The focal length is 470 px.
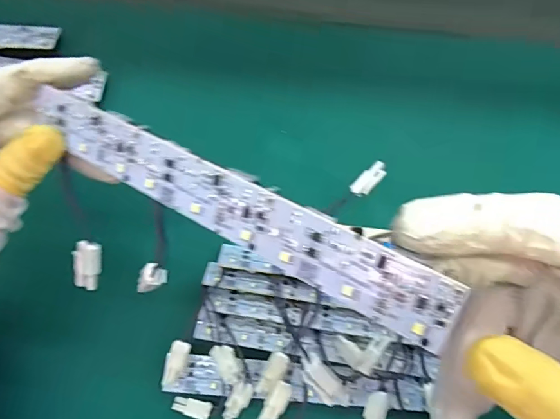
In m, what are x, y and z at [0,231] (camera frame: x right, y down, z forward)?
(-0.120, 0.010, 0.201)

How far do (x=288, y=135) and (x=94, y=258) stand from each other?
32.6 centimetres

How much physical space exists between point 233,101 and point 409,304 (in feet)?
1.288

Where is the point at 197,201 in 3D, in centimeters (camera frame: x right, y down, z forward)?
(-3.0, -0.3, 17.1)

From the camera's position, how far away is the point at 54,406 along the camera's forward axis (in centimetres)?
31.4

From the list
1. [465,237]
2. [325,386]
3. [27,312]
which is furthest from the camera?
[325,386]

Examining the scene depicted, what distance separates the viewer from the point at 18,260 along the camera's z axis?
262 millimetres

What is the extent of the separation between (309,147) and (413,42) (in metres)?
0.172

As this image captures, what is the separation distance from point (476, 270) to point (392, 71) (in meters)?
0.442

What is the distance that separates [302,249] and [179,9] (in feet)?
1.207

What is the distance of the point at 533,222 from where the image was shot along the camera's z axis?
0.131m

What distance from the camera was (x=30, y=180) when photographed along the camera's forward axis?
0.204m

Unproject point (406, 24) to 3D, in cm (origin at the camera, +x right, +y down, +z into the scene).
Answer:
(14.6, -21.5, 54.0)

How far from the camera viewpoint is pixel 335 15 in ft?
1.747

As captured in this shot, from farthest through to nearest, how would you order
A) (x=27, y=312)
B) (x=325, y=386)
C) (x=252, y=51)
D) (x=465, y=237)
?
(x=252, y=51), (x=325, y=386), (x=27, y=312), (x=465, y=237)

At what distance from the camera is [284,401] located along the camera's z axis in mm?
263

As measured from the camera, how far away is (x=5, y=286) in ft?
0.867

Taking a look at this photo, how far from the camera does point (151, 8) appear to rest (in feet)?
1.372

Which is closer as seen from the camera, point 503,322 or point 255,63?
point 503,322

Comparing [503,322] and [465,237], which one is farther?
[503,322]

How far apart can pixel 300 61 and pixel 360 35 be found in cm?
7.9

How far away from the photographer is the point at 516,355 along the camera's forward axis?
4.97 inches

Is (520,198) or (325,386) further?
(325,386)
